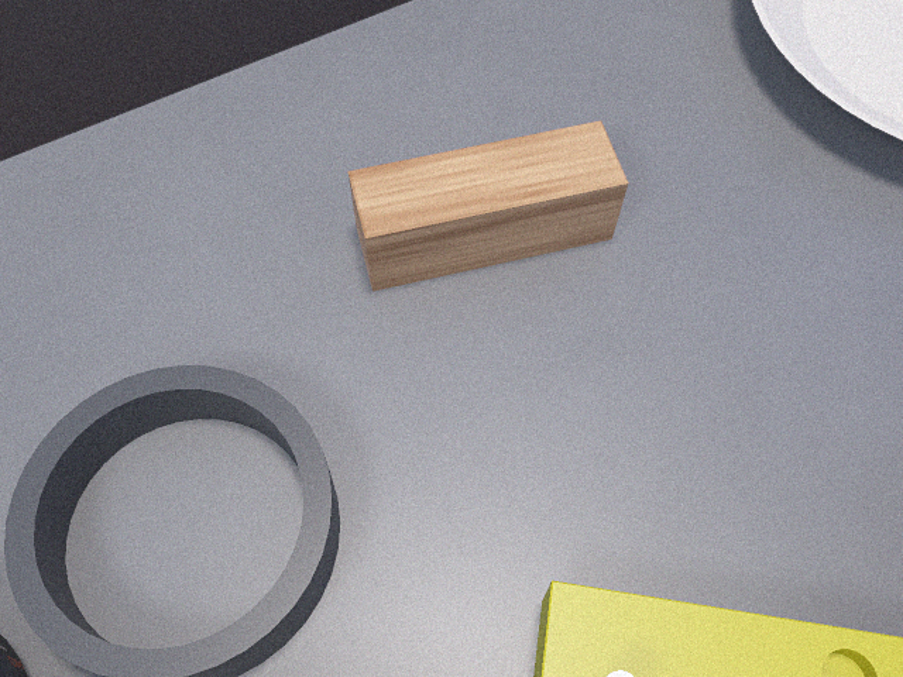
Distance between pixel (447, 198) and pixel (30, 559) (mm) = 164
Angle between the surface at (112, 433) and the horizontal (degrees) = 90
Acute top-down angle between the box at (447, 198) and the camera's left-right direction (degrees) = 15
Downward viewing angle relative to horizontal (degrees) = 62
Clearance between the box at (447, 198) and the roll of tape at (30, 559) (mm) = 55
